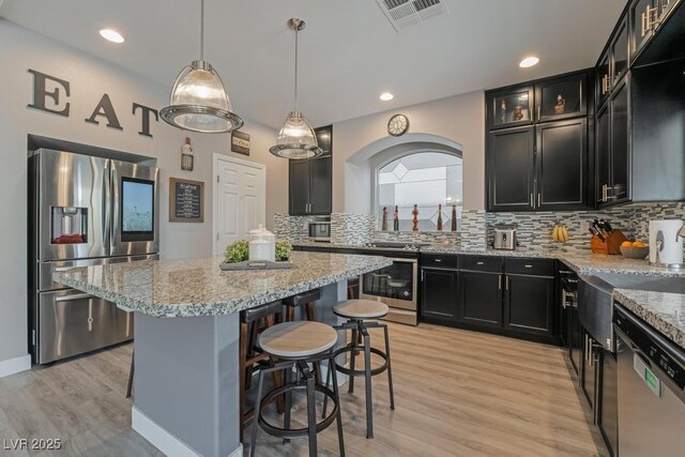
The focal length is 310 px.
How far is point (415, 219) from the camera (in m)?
4.64
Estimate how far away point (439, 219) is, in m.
4.43
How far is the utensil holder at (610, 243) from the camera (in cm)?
287.5
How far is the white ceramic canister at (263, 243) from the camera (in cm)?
190.9
